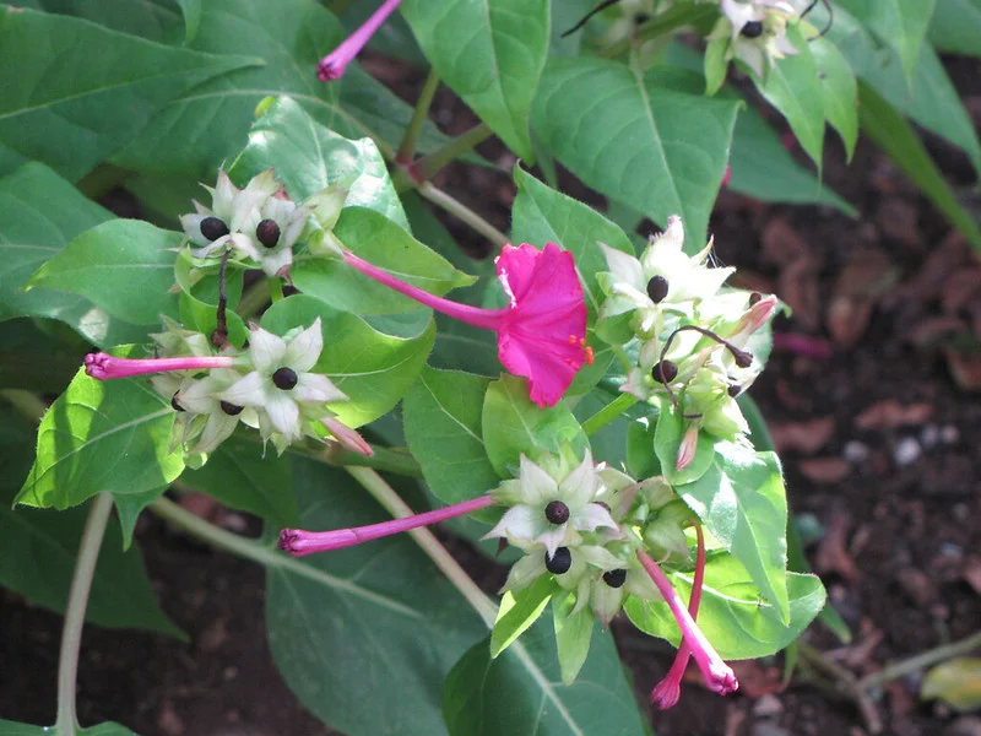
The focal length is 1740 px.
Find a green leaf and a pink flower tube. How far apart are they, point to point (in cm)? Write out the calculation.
Green leaf: at (638, 135), depth ≈ 34.2 cm
Pink flower tube: at (525, 319), depth ≈ 27.6 cm
Difference across the image ≈ 4.5 cm
Depth difference = 34.2 − 27.6 = 6.6 cm
Straight-line distance = √(difference across the image² + depth difference²) = √(4.5² + 6.6²) = 8.0 cm
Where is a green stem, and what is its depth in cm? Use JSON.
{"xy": [427, 542], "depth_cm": 33.7}
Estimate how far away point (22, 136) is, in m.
0.32
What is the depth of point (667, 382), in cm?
28.0
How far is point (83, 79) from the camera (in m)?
0.32
